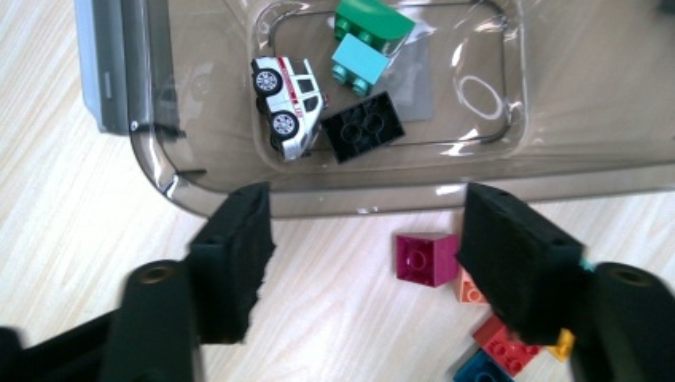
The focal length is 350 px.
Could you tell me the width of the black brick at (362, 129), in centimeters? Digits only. 3.1
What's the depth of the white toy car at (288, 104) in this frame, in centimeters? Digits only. 20.7
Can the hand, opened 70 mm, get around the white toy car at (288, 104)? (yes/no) yes
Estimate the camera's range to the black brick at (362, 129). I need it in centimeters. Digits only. 22.7
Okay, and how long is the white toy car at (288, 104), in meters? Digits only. 0.058
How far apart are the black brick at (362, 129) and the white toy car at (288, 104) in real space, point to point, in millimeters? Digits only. 51
